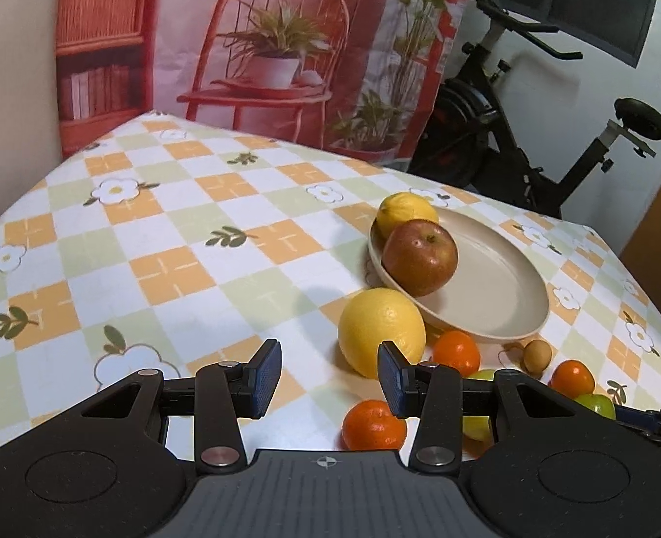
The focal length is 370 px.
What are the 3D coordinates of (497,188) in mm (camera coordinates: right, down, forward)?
(651, -310, 1298)

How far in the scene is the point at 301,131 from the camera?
101.8cm

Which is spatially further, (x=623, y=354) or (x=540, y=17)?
(x=540, y=17)

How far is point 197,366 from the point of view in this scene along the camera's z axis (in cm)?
21.6

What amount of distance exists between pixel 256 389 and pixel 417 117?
1374 mm

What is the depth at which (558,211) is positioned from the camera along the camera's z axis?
1.156 m

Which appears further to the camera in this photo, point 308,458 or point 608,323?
point 608,323

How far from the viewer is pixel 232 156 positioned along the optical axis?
0.451 metres

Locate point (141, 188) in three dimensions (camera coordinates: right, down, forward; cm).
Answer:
(-20.3, -8.5, 34.9)

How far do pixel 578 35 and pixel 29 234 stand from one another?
1892mm

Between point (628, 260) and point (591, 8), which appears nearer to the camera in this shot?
point (628, 260)

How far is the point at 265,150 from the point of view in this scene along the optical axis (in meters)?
0.491

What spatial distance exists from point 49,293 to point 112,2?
62.3cm

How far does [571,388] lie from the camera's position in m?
0.239

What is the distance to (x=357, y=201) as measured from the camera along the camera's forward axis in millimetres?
433

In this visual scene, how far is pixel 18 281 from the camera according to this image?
0.705 feet

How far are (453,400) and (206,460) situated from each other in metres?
0.059
